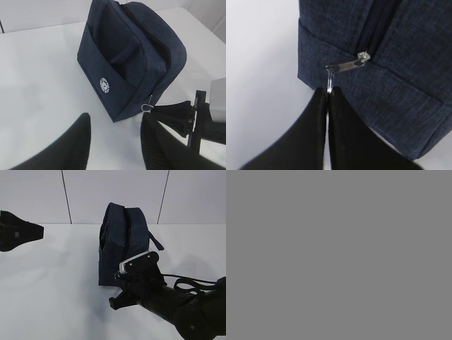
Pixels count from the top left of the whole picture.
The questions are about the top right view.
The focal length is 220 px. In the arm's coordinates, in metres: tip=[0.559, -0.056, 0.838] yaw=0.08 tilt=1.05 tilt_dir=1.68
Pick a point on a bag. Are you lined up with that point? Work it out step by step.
Bag: at (400, 36)
Where the gripper would land if lowered straight down: (330, 143)
Error right in the image ≈ 0.034 m
Error up in the image ≈ 0.014 m
Image right, in the arm's axes = (cos(yaw), sin(yaw)) = (cos(0.08), sin(0.08)) = (0.997, 0.080)
Image up, in the arm's axes = (-sin(yaw), cos(yaw)) = (-0.080, 0.997)
Move = error right × image right + error up × image up = 0.034 × (0.997, 0.080) + 0.014 × (-0.080, 0.997) = (0.033, 0.017) m
New position = tip + move = (0.559, -0.056) + (0.033, 0.017) = (0.592, -0.039) m
Distance to move = √(0.033² + 0.017²) = 0.037 m
Lined up (within 0.02 m)? 0.037 ≥ 0.02, so no
